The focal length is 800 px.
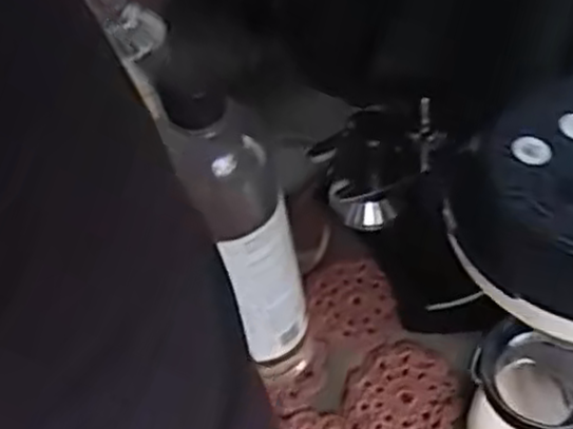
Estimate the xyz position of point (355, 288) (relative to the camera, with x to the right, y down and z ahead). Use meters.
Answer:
(0.056, 0.060, 0.652)

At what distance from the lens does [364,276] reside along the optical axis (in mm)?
657

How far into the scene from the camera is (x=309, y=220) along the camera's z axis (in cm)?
68.6

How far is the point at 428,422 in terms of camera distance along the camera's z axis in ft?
1.850

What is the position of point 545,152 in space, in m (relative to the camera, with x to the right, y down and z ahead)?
(0.091, -0.022, 0.274)

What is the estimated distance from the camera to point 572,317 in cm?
24.9

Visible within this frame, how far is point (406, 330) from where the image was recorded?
614mm

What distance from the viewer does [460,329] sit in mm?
592

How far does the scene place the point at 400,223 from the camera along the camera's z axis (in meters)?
0.649

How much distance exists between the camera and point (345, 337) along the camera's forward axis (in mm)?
623

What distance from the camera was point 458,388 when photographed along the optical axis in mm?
579

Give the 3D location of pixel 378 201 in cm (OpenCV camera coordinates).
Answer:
(6.8, -0.9, 58.6)

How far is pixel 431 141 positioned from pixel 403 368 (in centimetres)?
17.7
